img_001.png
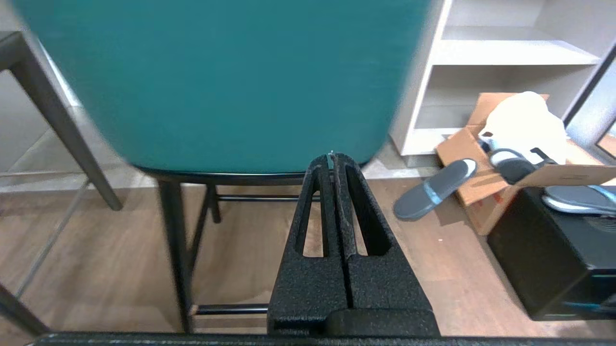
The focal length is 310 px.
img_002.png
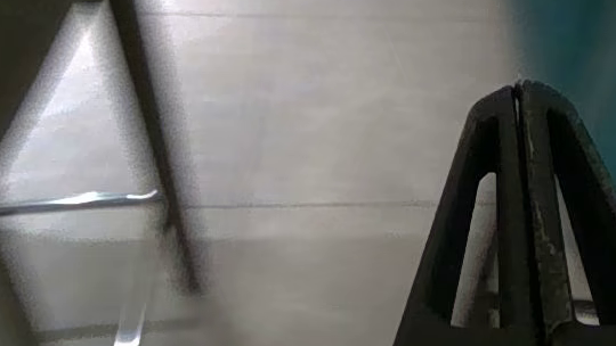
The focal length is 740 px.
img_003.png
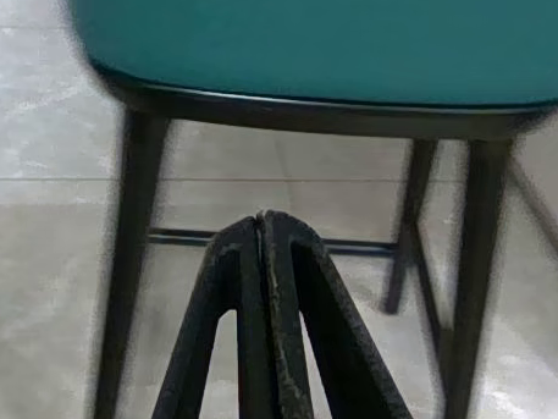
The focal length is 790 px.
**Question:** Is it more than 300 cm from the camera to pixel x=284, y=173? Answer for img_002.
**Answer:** no

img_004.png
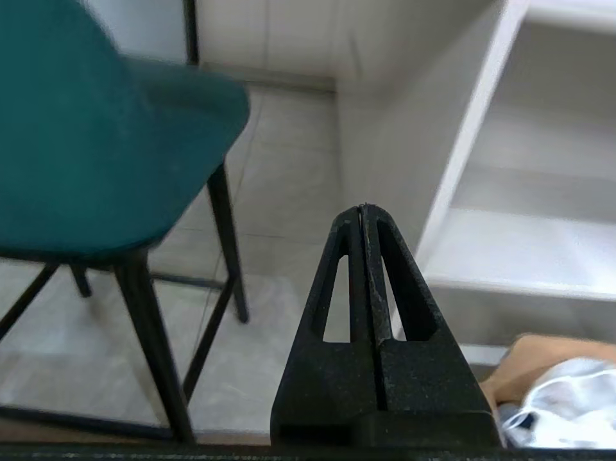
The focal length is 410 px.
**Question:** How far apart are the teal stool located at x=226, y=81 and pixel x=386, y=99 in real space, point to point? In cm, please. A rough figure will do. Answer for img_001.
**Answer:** 16 cm

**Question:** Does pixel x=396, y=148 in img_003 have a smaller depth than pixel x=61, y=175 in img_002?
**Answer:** no

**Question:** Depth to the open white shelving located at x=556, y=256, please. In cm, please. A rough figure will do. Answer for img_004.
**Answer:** 61 cm

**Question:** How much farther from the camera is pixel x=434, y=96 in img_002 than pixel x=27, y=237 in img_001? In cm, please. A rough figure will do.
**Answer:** 46 cm

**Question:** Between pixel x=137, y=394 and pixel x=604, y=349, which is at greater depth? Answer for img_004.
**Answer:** pixel x=137, y=394

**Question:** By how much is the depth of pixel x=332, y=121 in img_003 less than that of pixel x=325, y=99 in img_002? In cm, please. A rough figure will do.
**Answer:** 87 cm

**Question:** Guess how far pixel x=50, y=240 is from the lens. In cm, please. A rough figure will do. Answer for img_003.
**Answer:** 121 cm

